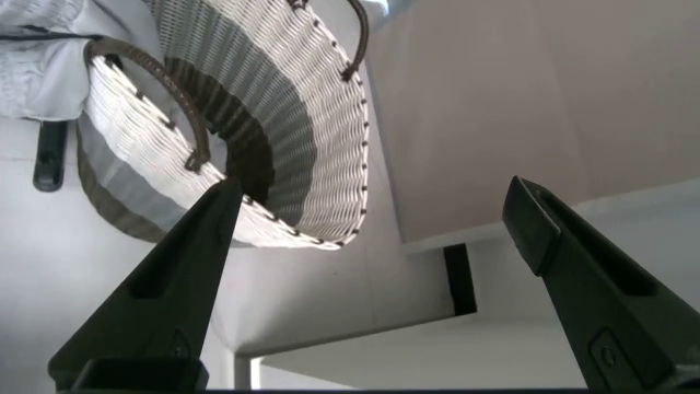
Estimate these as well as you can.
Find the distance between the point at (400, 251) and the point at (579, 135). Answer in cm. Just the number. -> 58.0
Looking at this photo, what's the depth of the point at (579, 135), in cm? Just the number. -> 81.2
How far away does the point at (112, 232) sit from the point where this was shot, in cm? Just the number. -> 68.3
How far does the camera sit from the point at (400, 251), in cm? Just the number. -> 113.3
